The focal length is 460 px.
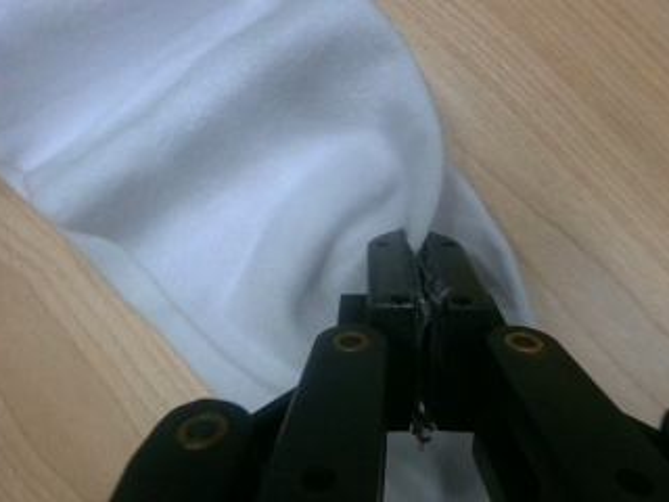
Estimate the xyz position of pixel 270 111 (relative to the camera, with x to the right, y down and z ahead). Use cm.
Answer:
(-1.4, -3.1, 10.4)

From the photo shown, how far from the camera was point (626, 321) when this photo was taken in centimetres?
11.4

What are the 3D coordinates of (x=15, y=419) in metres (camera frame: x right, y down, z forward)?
(-0.080, 0.042, 0.119)

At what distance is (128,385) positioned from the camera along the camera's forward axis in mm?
119

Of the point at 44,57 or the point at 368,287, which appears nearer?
the point at 368,287

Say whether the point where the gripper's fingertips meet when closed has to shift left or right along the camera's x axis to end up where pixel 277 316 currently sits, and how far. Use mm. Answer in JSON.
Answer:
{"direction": "left", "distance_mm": 28}

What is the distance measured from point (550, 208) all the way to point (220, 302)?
88mm

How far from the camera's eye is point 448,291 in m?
0.080

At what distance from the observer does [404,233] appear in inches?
4.03

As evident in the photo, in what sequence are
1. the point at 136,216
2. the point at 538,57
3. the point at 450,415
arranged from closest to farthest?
the point at 450,415, the point at 136,216, the point at 538,57

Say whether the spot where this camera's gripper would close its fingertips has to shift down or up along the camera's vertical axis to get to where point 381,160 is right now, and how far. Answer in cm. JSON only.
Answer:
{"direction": "up", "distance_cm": 2.7}

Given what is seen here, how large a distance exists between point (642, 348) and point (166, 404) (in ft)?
0.406

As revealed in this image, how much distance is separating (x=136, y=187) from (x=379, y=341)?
6.3cm

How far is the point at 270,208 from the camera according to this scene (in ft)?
0.334

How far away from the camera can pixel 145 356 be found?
12.0 cm

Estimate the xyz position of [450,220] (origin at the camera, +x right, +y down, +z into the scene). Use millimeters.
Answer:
(26, -7, 100)

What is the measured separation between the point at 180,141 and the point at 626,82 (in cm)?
12.0

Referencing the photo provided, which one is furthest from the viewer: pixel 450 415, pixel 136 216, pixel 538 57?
pixel 538 57

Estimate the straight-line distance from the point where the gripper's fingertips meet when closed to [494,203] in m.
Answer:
0.034

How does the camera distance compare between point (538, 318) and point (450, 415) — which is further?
point (538, 318)

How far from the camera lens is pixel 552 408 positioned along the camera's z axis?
0.056 meters

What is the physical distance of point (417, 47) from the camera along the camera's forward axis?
0.126 metres

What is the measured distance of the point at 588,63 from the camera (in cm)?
12.4

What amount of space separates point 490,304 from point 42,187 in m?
0.117

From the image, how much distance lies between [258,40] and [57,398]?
0.101 m

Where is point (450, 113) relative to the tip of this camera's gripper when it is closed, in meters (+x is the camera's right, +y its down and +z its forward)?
(0.016, -0.044, 0.012)
